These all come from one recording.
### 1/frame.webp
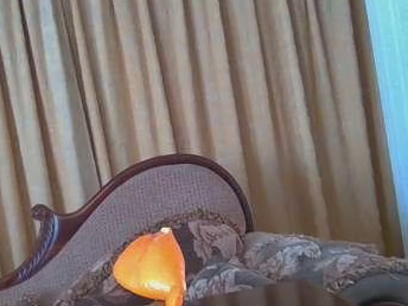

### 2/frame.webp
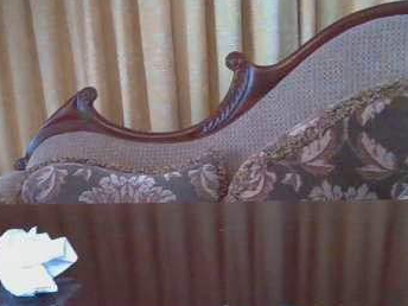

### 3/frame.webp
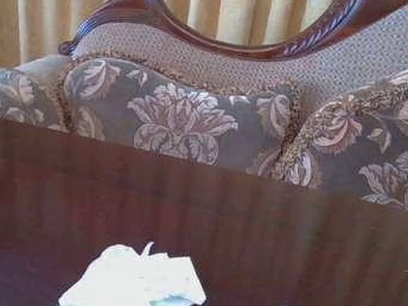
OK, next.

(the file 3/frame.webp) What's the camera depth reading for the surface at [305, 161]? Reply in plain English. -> From the lens, the surface at [305, 161] is about 1.26 meters away.
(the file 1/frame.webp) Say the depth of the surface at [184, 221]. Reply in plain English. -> The range from the camera to the surface at [184, 221] is 1.53 meters.
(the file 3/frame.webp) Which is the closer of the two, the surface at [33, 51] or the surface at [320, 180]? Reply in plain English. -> Checking the surface at [33, 51] against the surface at [320, 180], the one with less depth is the surface at [320, 180].
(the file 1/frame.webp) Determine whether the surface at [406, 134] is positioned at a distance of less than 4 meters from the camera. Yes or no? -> yes
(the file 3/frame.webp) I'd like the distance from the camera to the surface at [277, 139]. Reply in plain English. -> Seen from the camera, the surface at [277, 139] lies at a depth of 1.34 meters.
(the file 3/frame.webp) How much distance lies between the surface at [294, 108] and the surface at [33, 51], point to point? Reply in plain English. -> Measured point to point, the surface at [294, 108] and the surface at [33, 51] are 1.45 meters apart.
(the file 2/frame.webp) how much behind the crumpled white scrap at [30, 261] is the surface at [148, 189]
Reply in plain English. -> Taking the crumpled white scrap at [30, 261] as the reference, the surface at [148, 189] is farther away by 1.16 meters.
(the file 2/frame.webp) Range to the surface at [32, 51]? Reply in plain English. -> From the lens, the surface at [32, 51] is about 2.26 meters away.
